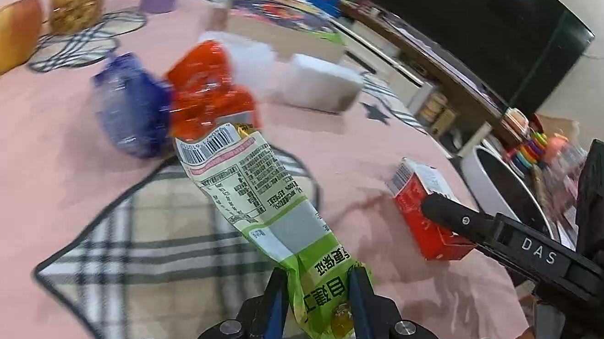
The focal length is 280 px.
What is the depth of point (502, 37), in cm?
102.0
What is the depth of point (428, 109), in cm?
135.2
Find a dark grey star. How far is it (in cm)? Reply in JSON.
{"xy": [371, 110], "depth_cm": 35.2}
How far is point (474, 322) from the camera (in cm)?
20.4
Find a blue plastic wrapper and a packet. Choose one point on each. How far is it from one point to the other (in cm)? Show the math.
Blue plastic wrapper: at (132, 114), depth ≈ 13.8 cm
Packet: at (232, 164), depth ≈ 12.2 cm
Difference across the image ≈ 8.1 cm
Depth difference = 13.8 - 12.2 = 1.6 cm
Distance = √(difference across the image² + depth difference²) = √(8.1² + 1.6²) = 8.3 cm
